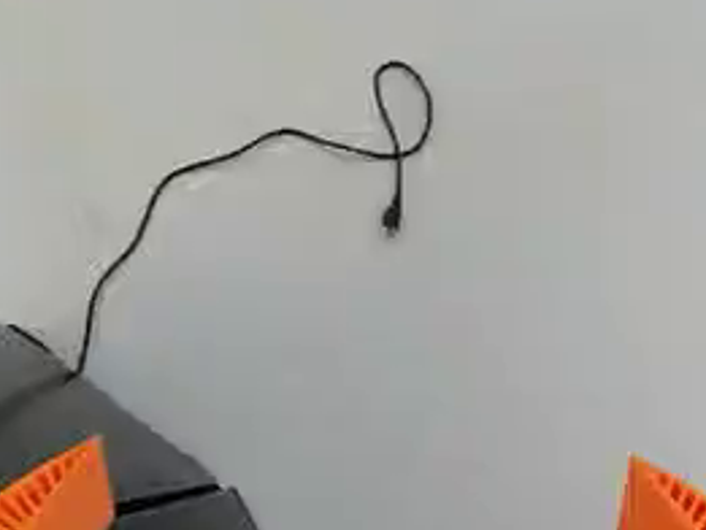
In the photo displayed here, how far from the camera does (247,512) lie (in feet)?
2.934

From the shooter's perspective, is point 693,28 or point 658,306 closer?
point 658,306

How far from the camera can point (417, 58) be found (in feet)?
3.554

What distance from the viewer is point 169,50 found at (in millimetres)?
1118

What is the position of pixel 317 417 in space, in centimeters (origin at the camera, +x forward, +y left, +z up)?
(92.8, 4.9, -22.5)

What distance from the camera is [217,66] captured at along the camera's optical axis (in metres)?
1.103

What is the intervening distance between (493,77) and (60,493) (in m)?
1.022

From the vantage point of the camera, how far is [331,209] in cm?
102.0

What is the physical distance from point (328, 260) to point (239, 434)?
29.0 centimetres

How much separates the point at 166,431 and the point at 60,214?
1.266 ft

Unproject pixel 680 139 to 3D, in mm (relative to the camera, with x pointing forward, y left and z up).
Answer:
(1012, -509, 192)

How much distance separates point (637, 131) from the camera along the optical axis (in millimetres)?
1021

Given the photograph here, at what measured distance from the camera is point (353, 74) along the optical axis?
3.553ft

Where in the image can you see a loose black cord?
(393,217)

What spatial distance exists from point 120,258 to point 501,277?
1.924ft

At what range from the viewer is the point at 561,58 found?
106.6 centimetres

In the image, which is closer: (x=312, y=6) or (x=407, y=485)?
(x=407, y=485)
